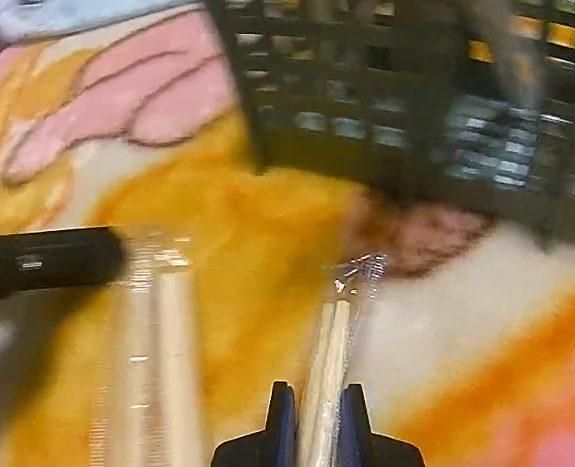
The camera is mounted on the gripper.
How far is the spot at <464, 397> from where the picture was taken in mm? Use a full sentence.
Measured from the camera, the spot at <464, 397> is 123 millimeters away.
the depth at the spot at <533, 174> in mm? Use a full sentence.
Along the camera's viewing axis, the spot at <533, 174> is 135 millimeters out.
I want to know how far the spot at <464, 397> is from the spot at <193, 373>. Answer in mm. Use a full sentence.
The estimated distance from the spot at <193, 373> to the spot at <464, 397> is 77 millimeters.
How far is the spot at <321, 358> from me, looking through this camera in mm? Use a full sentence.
The z-distance from the camera to the spot at <321, 358> is 137 millimeters.
